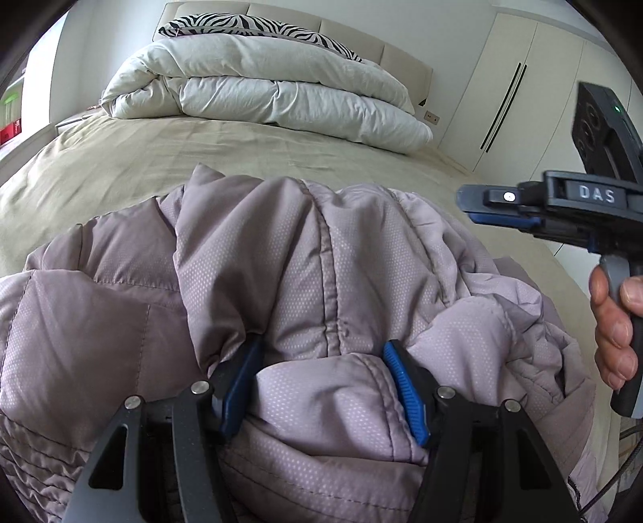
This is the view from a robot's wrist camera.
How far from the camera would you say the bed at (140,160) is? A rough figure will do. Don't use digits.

Two hundred forty-four millimetres.

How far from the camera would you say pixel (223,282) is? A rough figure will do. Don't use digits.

Ninety-nine millimetres.

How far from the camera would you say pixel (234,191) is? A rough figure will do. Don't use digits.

One hundred thirty-one millimetres.

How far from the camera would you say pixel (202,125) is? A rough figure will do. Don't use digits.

Four hundred two millimetres.

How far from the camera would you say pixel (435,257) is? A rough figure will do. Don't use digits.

One hundred forty-five millimetres.

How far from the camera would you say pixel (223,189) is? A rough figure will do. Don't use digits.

One hundred twenty-nine millimetres.

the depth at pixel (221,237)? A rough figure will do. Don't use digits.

One hundred six millimetres.

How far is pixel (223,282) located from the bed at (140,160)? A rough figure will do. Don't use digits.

Three hundred three millimetres.

